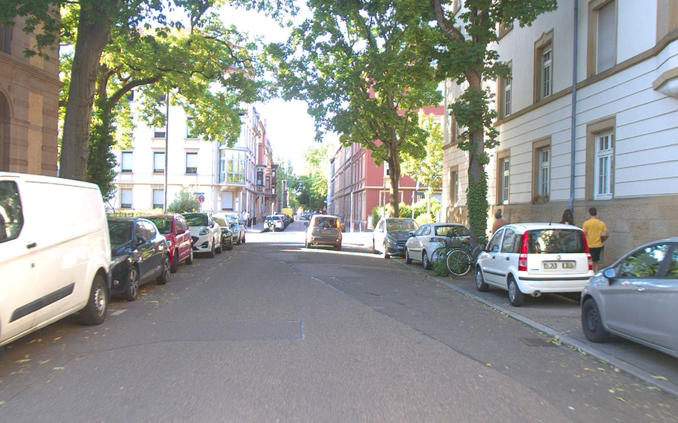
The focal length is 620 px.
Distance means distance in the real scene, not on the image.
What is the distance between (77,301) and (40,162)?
20.7 metres

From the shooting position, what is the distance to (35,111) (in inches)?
1025

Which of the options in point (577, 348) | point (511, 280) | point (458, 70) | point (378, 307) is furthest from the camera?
point (458, 70)

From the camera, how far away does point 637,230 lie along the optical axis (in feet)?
46.6

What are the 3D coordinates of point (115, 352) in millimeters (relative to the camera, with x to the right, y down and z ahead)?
(-2504, 1511, 7012)

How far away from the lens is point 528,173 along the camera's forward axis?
21.2 m

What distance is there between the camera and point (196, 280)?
47.6 feet

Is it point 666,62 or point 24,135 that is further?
point 24,135

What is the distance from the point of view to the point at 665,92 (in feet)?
43.7

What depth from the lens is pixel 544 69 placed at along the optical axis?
20603mm

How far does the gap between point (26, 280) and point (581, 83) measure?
1497 centimetres

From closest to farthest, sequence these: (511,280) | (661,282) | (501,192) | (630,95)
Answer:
(661,282)
(511,280)
(630,95)
(501,192)

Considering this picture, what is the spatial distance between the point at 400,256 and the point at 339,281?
11.9 m

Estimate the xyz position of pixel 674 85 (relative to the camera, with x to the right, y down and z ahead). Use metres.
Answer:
(6.74, -2.42, 12.51)

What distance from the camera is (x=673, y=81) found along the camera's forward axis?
12.5 m

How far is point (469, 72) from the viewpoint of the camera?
16.4 meters

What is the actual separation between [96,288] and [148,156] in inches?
2133

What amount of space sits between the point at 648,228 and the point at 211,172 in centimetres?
5002

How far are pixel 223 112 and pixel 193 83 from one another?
5971 mm

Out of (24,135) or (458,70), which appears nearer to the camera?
(458,70)

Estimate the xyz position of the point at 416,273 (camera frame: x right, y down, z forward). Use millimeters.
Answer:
(2225, 1691, 17763)

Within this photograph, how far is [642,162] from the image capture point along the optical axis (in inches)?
558

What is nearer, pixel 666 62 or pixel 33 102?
pixel 666 62
